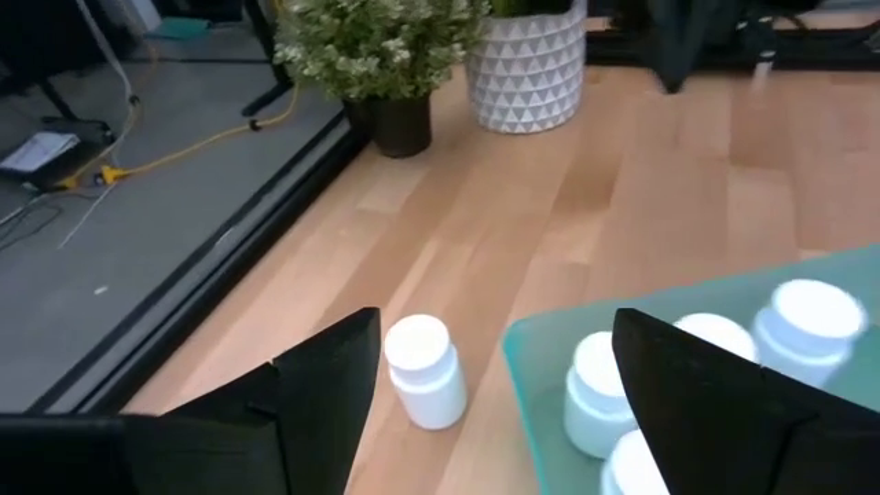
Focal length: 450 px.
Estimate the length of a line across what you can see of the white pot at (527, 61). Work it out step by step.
Physical size ≈ 12.4 cm
Edges: (466, 66), (583, 66)
Apparent size = 583 - 466 = 117 px
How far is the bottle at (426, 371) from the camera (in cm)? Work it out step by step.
Physical size ≈ 3.7 cm
Edges: (392, 381), (459, 363)
Apparent size = √((459 - 392)² + (381 - 363)²) = 69 px
Depth = focal length · physical size / apparent size = 450 · 3.7 / 69 = 24.1 cm
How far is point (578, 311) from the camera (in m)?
0.237
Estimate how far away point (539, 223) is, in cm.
39.0
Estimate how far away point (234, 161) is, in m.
2.280
